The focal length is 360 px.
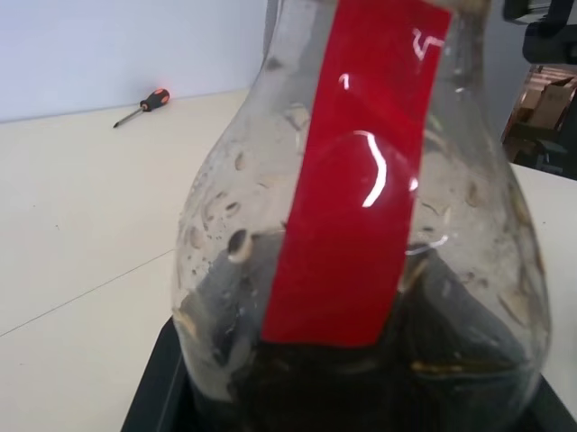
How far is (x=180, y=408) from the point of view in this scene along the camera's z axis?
59 millimetres

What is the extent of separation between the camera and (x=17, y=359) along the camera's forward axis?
19.8 cm

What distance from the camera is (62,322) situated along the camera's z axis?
22.2cm

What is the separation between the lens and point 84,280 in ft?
0.841

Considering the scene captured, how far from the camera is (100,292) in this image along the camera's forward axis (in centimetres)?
24.7

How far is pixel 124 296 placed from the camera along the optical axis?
24.6 centimetres

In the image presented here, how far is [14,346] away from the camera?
20.5 centimetres

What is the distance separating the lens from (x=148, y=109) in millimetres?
600
